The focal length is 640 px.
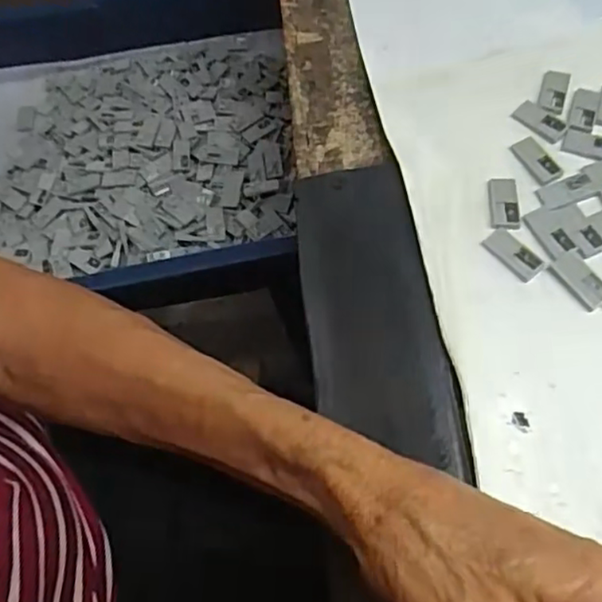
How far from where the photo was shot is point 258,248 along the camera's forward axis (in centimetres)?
43.8

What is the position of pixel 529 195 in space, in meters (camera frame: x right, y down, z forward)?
(0.115, -0.053, 0.310)

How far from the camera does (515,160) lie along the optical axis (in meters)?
0.321

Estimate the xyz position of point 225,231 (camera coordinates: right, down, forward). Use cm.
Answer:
(-5.8, -5.7, 50.6)

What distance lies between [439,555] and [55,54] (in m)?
0.607

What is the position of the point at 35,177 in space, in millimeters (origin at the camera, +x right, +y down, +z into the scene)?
(-231, -110, 570)

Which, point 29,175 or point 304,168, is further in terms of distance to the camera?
point 29,175

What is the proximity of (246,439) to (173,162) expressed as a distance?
0.351 meters

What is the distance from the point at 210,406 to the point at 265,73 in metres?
0.426

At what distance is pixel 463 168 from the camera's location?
321 mm

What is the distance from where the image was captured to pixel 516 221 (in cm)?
30.5

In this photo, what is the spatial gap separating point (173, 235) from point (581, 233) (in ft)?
1.030

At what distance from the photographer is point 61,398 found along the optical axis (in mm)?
278

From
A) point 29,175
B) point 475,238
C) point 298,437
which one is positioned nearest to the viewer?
point 298,437

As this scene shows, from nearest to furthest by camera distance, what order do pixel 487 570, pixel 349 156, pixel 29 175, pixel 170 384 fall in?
pixel 487 570 < pixel 170 384 < pixel 349 156 < pixel 29 175

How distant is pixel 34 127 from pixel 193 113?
16.6 cm

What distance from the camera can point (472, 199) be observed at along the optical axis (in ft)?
1.028

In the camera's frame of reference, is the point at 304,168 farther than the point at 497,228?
Yes

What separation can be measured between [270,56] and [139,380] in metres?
0.438

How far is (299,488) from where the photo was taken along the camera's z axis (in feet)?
0.736

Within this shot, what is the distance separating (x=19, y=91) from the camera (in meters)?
0.641

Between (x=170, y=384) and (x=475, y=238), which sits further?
(x=475, y=238)

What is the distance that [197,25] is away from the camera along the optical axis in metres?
0.606
